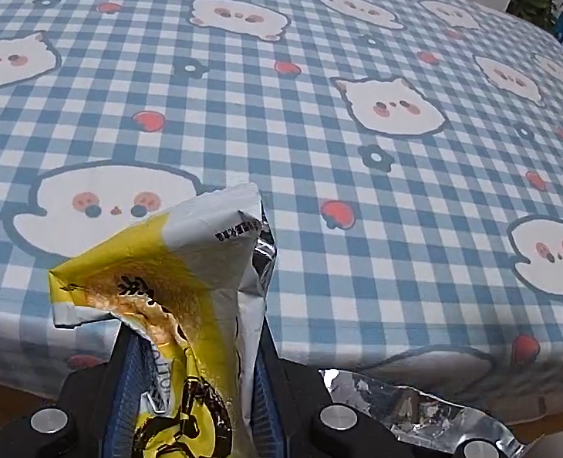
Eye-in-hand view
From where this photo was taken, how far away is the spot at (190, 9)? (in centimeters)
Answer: 43.4
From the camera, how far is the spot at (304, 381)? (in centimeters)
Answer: 9.2
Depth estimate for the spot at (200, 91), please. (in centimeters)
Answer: 35.1
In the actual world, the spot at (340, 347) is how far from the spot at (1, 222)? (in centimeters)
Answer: 20.1
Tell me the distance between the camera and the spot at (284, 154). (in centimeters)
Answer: 32.7
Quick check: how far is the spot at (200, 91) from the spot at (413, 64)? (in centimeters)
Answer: 24.5
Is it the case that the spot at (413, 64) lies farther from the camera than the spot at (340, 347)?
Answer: Yes.
